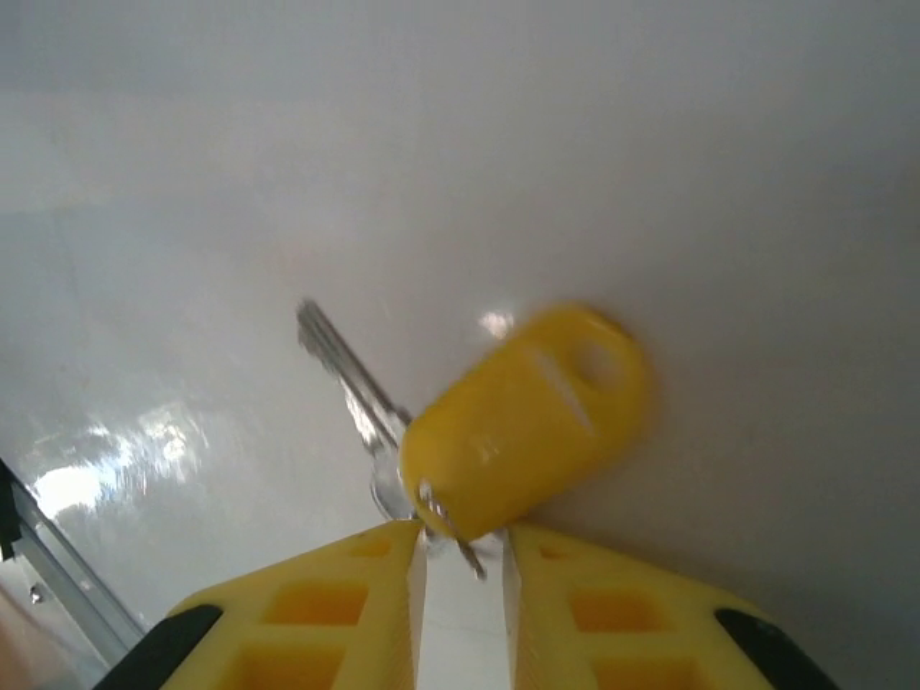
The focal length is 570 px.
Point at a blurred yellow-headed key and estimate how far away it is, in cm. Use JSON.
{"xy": [521, 417], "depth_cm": 7.6}
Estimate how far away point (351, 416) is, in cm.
10.9
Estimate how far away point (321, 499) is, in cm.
12.3
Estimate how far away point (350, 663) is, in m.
0.055
